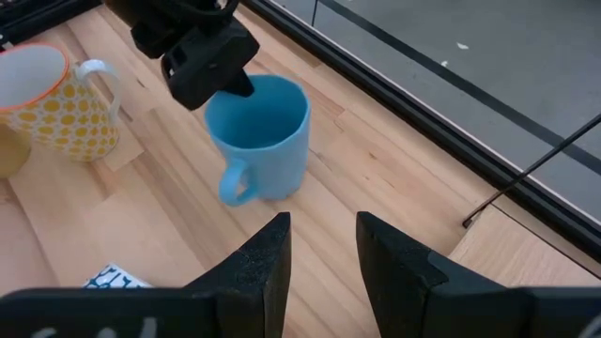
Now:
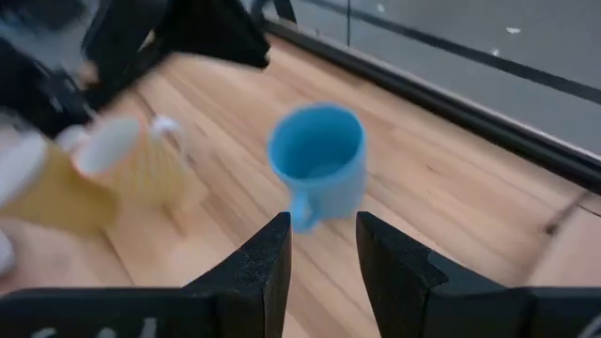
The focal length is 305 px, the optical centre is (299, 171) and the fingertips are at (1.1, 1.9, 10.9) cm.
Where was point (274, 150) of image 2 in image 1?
[214, 115]
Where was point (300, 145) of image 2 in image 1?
[247, 113]
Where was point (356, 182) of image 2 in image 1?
[299, 156]
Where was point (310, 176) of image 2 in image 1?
[248, 145]
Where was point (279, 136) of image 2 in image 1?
[223, 103]
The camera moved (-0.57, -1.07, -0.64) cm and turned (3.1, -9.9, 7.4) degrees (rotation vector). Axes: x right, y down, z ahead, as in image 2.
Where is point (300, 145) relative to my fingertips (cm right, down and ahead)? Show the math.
In image 1: (247, 113)
Lens distortion: small
Corrected for the turn = (247, 113) rotated by (-3.1, 9.9, -7.4) degrees = (294, 134)
Disparity in y = 134 - 145 = -11 px
Pixels from centre = 134 - 171 = -37 px
Depth = (focal length * move down - pixels from centre * move ahead) / disparity = (305 * (-1.07) - (-37) * (-0.64)) / (-11) = (-326.35 - 23.68) / (-11) = -350.03 / (-11) = 31.8 cm
Right of the camera = (x - centre x) * depth / focal length = (300 - 299) * 31.8 / 305 = 0.1 cm
Down from the camera = (y - centre y) * depth / focal length = (145 - 171) * 31.8 / 305 = -2.7 cm
From the fingertips = (right, down, depth) - fingertips = (0.1, -2.7, 31.8) - (1.1, 1.9, 10.9) = (-1.0, -4.6, 20.9) cm
Is that point where the fingertips would close? no
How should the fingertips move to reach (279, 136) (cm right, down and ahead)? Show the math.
In image 1: (223, 103)
Lens distortion: small
Corrected for the turn = (223, 103) rotated by (-3.1, 9.9, -7.4) degrees = (271, 128)
Disparity in x = 271 - 279 = -8 px, too small to triangulate
Estimated depth: about 28.8 cm
Right of the camera = (x - centre x) * depth / focal length = (279 - 299) * 28.8 / 305 = -1.9 cm
Down from the camera = (y - centre y) * depth / focal length = (136 - 171) * 28.8 / 305 = -3.3 cm
From the fingertips = (right, down, depth) - fingertips = (-1.9, -3.3, 28.8) - (1.1, 1.9, 10.9) = (-3.0, -5.2, 17.9) cm
Is that point where the fingertips would close? no
